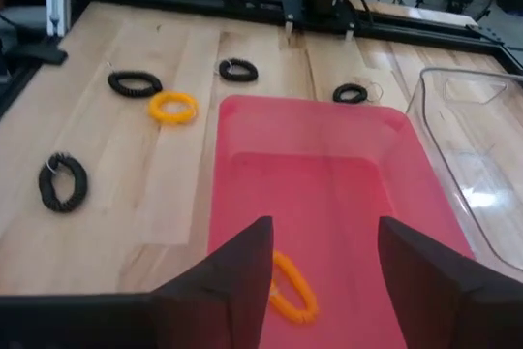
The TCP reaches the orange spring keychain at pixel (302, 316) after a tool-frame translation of 0.3 inches left, 5.1 inches down and 3.6 inches forward.
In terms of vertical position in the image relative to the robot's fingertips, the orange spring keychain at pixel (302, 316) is further down.
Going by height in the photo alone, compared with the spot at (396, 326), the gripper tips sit higher.
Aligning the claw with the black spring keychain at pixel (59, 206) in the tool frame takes 8.2 inches left and 2.3 inches down.
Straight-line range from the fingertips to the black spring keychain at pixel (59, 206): 10.1 inches.
